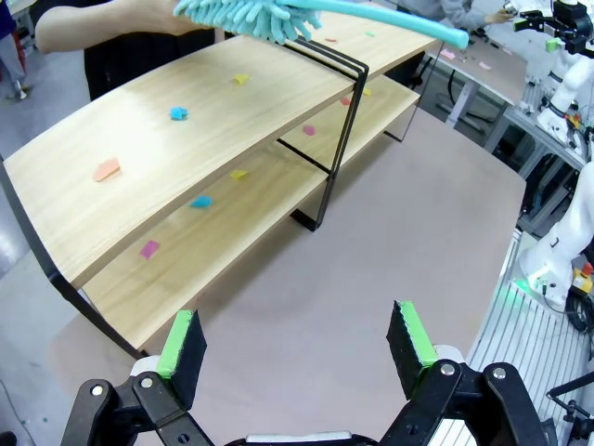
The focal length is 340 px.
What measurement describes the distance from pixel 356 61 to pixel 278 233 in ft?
1.209

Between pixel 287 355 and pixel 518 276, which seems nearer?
pixel 287 355

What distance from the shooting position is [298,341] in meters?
0.543

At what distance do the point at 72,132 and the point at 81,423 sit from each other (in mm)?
314

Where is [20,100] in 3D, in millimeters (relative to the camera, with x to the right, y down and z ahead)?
(-2246, -1026, 1902)

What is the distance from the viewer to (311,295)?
0.596 meters

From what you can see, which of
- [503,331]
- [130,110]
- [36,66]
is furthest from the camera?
[36,66]

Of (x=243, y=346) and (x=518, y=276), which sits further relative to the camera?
(x=518, y=276)

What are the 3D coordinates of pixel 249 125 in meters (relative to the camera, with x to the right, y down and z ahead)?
(-0.049, -0.101, 0.320)

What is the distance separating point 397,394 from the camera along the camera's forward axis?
50.8 centimetres

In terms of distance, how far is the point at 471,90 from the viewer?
1.727 m

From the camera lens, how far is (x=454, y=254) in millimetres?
696

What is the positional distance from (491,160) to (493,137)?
99.5 cm

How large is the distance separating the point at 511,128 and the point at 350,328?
2275 mm

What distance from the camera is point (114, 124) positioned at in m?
0.296

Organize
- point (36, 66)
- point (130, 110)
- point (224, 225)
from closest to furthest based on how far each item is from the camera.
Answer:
point (130, 110) < point (224, 225) < point (36, 66)

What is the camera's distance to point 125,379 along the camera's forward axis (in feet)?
1.501

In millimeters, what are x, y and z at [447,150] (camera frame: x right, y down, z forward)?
(440, -230, 912)

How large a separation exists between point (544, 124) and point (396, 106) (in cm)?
136.9

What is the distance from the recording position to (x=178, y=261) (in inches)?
16.54

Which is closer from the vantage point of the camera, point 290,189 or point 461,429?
point 290,189

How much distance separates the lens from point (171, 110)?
317 mm

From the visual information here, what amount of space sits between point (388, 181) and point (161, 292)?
0.592 metres
